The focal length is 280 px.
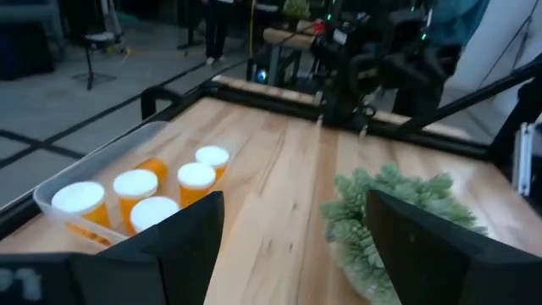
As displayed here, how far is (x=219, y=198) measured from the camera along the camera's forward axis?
10.0cm

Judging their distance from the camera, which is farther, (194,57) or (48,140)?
(194,57)

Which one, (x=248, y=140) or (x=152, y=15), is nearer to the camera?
(x=248, y=140)

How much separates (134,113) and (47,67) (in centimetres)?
123.0

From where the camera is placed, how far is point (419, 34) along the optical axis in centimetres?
44.9

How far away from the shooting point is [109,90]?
245.7cm

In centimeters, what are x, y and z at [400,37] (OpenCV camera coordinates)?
(21.1, -19.6, 45.3)

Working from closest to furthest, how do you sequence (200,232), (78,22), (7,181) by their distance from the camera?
(200,232) < (7,181) < (78,22)

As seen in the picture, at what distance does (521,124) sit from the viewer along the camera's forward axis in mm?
573

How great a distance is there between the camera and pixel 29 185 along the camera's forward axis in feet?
4.47

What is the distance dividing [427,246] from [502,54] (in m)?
4.11

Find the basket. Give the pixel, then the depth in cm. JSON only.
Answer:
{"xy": [100, 163], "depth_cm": 41.6}

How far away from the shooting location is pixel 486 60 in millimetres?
3165

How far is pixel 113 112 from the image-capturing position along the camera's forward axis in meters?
2.13

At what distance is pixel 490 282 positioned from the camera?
0.168ft

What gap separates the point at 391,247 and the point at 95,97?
2.77 metres

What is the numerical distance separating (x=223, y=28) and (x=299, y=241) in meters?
3.76

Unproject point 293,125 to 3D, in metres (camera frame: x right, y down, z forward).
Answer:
(0.048, -0.070, 0.650)
